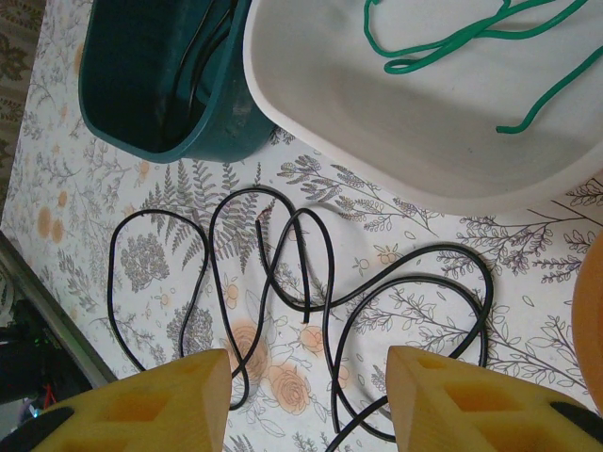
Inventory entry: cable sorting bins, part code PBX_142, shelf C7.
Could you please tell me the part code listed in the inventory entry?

The part code is PBX_142.

Give me the range from the camera to the table at x=66, y=208. (in millimeters)

420 millimetres.

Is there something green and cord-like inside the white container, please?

Yes, there is a green cord-like item inside the white container.

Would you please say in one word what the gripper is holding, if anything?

Nothing

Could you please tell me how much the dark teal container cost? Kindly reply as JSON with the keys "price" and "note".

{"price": null, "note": "The price can't be told from the photo."}

Let me know the depth of the surface at x=405, y=194. (in millimeters)

129 millimetres.

What is the distance between the camera and the surface at x=191, y=197, in millimeters?

295 millimetres.

